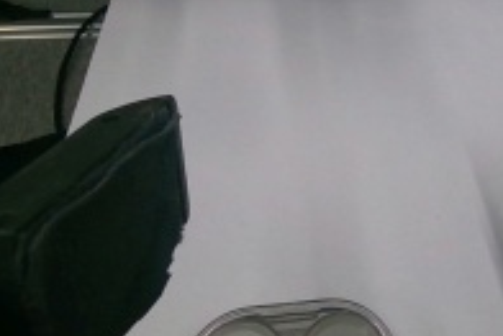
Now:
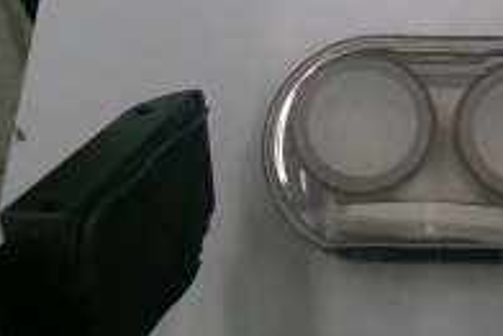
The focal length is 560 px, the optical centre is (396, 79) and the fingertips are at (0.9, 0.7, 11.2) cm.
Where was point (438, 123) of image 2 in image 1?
out of view
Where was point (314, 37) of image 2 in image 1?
[211, 313]
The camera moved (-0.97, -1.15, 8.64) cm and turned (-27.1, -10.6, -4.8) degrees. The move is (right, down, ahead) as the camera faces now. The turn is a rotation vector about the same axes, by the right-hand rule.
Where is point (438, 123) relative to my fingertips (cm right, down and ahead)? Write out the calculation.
In image 1: out of view, so can't triangulate
Estimated depth ≈ 10.2 cm
Right of the camera = (x - centre x) × depth / focal length = (438 - 396) × 10.2 / 560 = 0.8 cm
Down from the camera = (y - centre y) × depth / focal length = (123 - 79) × 10.2 / 560 = 0.8 cm
Offset = (right, down, depth) - fingertips = (0.8, 0.8, 10.2) - (0.9, 0.7, 11.2) = (-0.1, 0.1, -1.0) cm
If I closed now, would that point be between the fingertips? yes
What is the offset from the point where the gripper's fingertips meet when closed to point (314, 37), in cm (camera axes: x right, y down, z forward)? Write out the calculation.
In image 1: (211, 313)
Lens distortion: small, but the parallax is too slight for a reliable depth
Estimated depth ≈ 12.4 cm
Right of the camera = (x - centre x) × depth / focal length = (314 - 396) × 12.4 / 560 = -1.8 cm
Down from the camera = (y - centre y) × depth / focal length = (37 - 79) × 12.4 / 560 = -0.9 cm
Offset = (right, down, depth) - fingertips = (-1.8, -0.9, 12.4) - (0.9, 0.7, 11.2) = (-2.7, -1.6, 1.2) cm
If I closed now, would that point be between the fingertips? no
